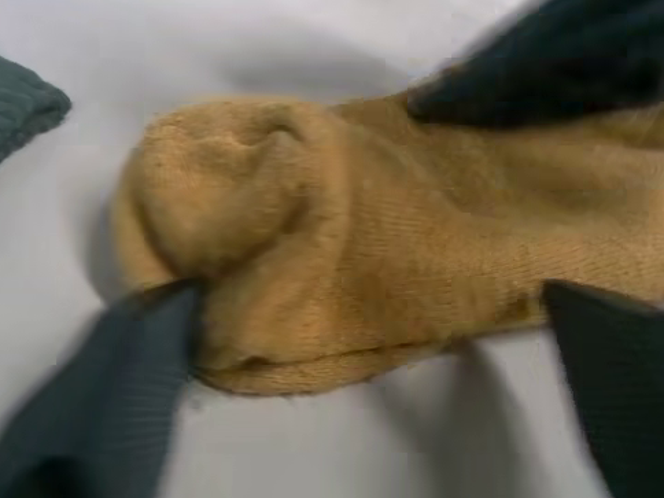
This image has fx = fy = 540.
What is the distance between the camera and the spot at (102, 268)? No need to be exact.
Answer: Roughly 11 centimeters.
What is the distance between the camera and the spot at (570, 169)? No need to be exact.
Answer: Roughly 13 centimeters.
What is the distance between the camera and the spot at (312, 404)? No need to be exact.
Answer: Roughly 10 centimeters.
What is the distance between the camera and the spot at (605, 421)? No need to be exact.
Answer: Roughly 8 centimeters.
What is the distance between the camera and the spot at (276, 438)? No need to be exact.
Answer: Roughly 9 centimeters.
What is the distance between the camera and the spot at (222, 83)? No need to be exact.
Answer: Roughly 17 centimeters.
